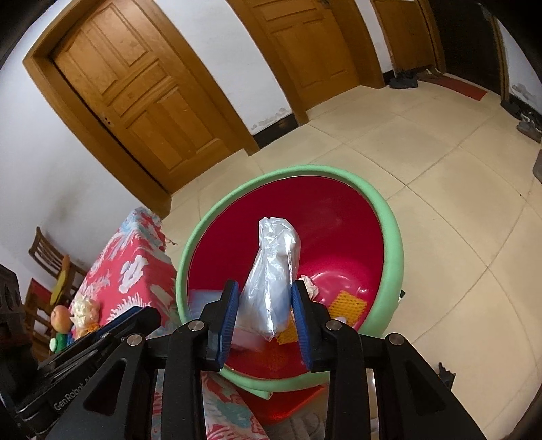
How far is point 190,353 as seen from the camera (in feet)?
0.198

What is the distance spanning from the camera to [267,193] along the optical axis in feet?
0.899

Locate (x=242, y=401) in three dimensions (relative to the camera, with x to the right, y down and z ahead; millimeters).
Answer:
(-23, 165, 154)

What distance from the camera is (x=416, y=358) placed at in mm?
51

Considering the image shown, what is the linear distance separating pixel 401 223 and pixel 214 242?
70.8 cm

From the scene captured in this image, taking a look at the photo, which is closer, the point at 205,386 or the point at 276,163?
the point at 205,386

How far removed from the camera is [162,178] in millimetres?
1632

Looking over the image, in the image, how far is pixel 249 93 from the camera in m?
1.170

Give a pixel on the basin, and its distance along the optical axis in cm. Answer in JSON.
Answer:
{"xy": [390, 244], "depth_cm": 12.9}

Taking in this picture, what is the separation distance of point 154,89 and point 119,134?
46.7 centimetres

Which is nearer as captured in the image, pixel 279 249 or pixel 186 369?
pixel 186 369

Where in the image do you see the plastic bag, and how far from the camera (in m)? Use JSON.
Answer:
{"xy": [271, 278], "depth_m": 0.115}

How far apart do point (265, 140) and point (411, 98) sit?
4.037ft

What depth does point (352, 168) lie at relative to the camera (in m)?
0.958

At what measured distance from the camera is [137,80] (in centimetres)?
100.4

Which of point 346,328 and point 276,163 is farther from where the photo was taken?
point 276,163

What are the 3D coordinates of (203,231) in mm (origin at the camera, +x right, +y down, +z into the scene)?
(-84, -1, 269)

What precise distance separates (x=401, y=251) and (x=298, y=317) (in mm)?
92

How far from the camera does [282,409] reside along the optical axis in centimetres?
16.3
